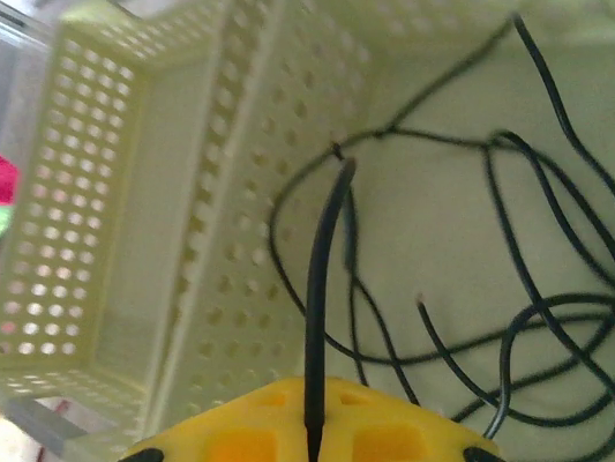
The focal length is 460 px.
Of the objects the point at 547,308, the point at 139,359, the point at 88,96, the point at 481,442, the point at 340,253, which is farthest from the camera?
the point at 88,96

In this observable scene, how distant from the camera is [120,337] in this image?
359mm

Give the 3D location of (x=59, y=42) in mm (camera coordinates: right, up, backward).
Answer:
(-195, 148, -351)

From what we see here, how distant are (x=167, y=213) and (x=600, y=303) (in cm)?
28.6

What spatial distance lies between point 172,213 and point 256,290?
0.518 feet

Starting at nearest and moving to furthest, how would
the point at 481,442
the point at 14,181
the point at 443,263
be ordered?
the point at 481,442, the point at 443,263, the point at 14,181

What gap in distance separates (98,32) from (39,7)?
1.299ft

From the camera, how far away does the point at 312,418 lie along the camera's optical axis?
72 mm

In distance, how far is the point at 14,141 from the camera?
595 millimetres

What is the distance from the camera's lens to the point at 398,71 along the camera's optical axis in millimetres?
249

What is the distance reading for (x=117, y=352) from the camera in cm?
35.7

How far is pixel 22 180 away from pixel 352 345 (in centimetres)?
27.6

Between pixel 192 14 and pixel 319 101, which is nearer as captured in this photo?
pixel 319 101

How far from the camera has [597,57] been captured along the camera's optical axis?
19.2cm

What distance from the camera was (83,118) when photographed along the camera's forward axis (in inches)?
14.45

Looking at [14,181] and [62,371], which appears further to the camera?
[14,181]

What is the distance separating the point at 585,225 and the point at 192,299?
0.165 metres

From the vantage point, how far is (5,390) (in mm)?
292

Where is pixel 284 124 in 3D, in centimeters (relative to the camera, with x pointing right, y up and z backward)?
(-1.1, 5.0, -21.3)

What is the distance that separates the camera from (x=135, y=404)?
29.4 centimetres

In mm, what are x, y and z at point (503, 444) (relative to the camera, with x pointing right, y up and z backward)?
(80, -87, -184)

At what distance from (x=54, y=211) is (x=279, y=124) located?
0.236 metres
